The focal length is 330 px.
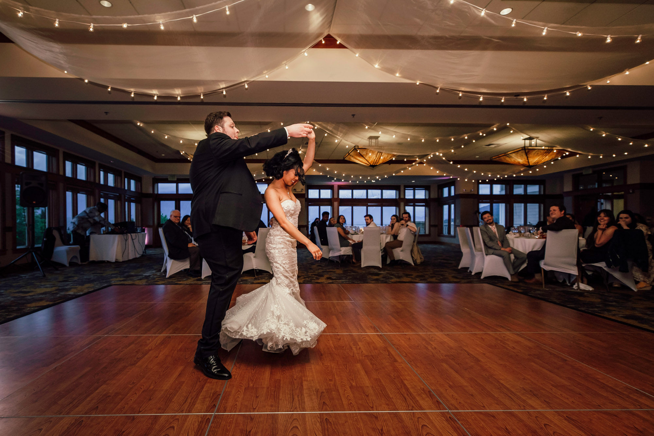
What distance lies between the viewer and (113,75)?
3.20 metres

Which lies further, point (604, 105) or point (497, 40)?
point (604, 105)

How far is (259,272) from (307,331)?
437 centimetres

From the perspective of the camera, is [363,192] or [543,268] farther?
[363,192]

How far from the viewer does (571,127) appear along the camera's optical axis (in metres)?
6.37

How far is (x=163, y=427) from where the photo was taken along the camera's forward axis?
4.83 ft

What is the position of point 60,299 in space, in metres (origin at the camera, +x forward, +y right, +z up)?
(4.09, -3.27, -1.00)

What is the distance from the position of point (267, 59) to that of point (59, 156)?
8263 mm

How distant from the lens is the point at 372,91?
5133 mm

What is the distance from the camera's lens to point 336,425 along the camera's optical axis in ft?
4.89

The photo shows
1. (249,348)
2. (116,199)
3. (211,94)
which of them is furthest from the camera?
(116,199)

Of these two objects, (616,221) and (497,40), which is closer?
(497,40)

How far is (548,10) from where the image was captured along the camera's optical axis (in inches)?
147

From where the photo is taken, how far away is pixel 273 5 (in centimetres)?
268

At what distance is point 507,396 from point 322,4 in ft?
10.4

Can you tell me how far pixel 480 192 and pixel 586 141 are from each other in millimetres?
8556

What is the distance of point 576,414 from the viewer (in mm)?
1587

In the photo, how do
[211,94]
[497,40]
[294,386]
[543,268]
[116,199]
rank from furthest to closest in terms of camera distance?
1. [116,199]
2. [543,268]
3. [211,94]
4. [497,40]
5. [294,386]

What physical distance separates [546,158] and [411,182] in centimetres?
741

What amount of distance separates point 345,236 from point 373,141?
2257mm

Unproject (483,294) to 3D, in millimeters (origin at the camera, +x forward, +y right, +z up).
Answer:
(4430, 2071, -1011)

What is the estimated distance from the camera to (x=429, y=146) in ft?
22.4

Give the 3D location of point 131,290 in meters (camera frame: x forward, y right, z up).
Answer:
(4.66, -2.72, -1.01)
